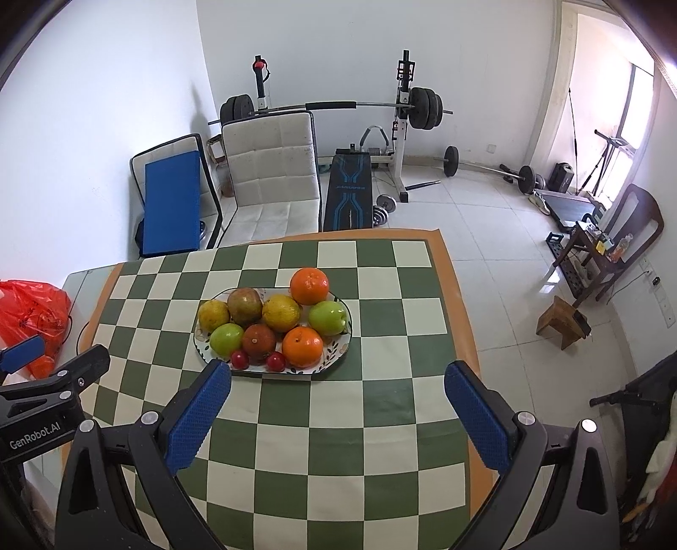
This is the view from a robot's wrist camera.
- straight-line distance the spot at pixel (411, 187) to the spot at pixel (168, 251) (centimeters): 176.8
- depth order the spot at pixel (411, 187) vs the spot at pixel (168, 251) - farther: spot at pixel (411, 187)
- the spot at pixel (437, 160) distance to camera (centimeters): 214.5
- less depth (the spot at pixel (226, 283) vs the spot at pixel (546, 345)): spot at pixel (226, 283)
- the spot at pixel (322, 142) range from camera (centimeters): 196.5
